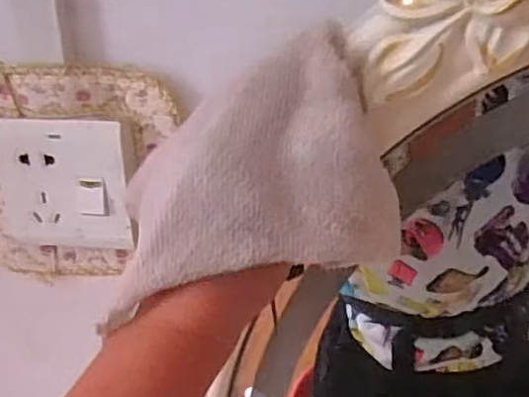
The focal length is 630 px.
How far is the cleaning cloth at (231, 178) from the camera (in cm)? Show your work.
Opposite edges: (100, 325), (400, 248)
Physical size ≈ 12.1 cm
Size in pixels = √((400 - 100)² + (325 - 248)²) = 310 px
Depth = focal length · physical size / size in pixels = 630 · 12.1 / 310 = 24.6 cm
